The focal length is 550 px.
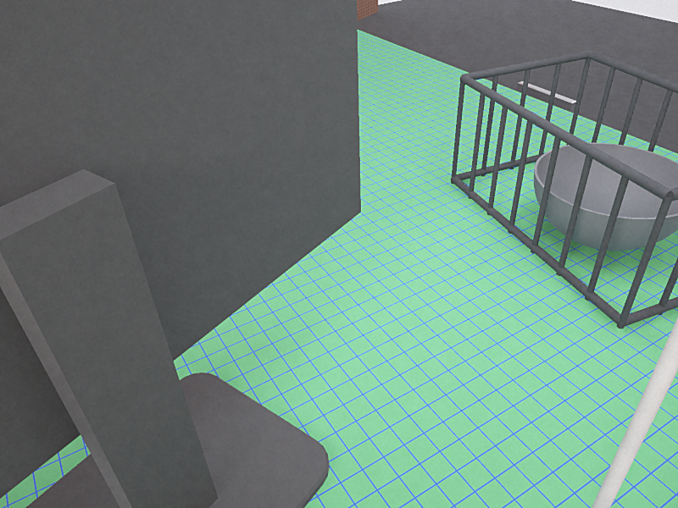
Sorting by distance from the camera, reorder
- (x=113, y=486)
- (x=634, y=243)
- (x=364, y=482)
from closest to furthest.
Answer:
(x=113, y=486) < (x=364, y=482) < (x=634, y=243)

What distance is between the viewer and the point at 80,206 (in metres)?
0.24

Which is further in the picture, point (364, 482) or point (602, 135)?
point (602, 135)

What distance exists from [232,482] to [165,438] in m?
0.11

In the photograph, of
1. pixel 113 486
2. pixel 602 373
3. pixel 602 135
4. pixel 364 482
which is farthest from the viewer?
pixel 602 135

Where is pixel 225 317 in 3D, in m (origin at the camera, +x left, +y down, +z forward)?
(0.081, 0.045, 0.388)

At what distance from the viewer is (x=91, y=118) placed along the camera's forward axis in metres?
0.26

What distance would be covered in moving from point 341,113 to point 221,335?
0.881 ft

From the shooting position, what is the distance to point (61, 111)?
245 mm

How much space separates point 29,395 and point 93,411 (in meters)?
0.03

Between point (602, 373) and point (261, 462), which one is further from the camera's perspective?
point (602, 373)

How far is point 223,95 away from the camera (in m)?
0.32

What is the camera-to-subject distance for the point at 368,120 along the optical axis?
977 mm

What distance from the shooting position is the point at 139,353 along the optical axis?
0.973 feet

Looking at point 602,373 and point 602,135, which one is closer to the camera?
point 602,373

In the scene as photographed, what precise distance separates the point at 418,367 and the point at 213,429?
0.19m

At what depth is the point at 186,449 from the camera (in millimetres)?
359

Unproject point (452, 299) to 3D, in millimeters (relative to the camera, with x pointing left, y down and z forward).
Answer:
(-123, 49, 591)

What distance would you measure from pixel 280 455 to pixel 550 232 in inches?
17.22

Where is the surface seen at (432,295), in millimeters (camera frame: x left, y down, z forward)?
(-102, 45, 598)

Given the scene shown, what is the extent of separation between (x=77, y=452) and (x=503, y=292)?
17.31 inches

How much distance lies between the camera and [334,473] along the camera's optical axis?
0.43 m

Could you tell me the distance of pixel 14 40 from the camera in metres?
0.22
